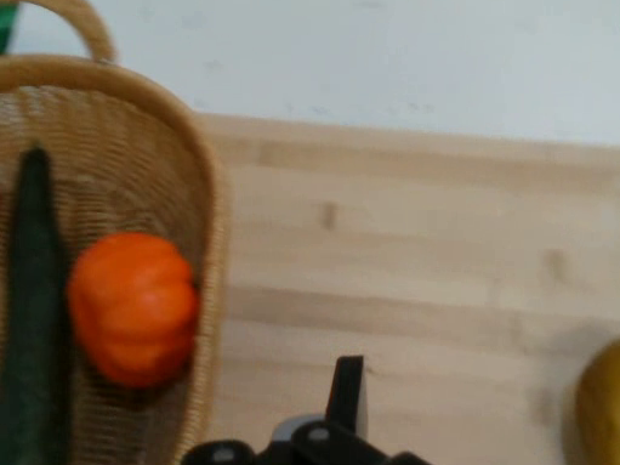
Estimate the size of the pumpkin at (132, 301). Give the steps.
Physical span ≈ 8.0 cm
Edge pixels: (132, 233), (132, 386)
Span in pixels = 386 - 233 = 153 px
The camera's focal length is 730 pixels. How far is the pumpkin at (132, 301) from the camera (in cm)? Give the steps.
Distance = focal length * physical span / span in pixels = 730 * 8.0 / 153 = 38.2 cm
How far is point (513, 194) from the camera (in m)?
0.504
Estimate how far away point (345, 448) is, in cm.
12.5
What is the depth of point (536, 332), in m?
0.449
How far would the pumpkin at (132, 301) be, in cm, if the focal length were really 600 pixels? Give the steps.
Distance = focal length * physical span / span in pixels = 600 * 8.0 / 153 = 31.4 cm
